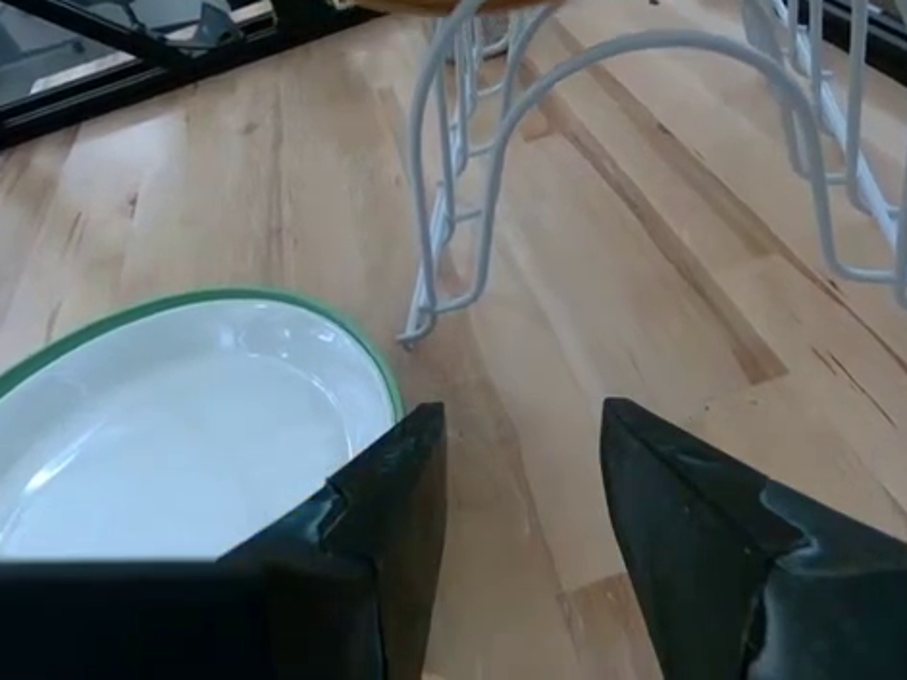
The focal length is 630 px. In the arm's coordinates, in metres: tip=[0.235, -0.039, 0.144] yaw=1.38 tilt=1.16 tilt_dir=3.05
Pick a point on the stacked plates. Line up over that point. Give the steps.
Stacked plates: at (116, 449)
Where the gripper would land: below the image
Error right in the image ≈ -0.208 m
Error up in the image ≈ 0.106 m
Image right, in the arm's axes = (cos(yaw), sin(yaw)) = (cos(1.38), sin(1.38)) = (0.190, 0.982)
Image up, in the arm's axes = (-sin(yaw), cos(yaw)) = (-0.982, 0.190)
Move = error right × image right + error up × image up = -0.208 × (0.190, 0.982) + 0.106 × (-0.982, 0.190) = (-0.144, -0.184) m
Target = tip + move = (0.235, -0.039) + (-0.144, -0.184) = (0.091, -0.223) m
Length of the move = √((-0.144)² + (-0.184)²) = 0.234 m
Lined up already (within 0.02 m)? 0.234 ≥ 0.02, so no
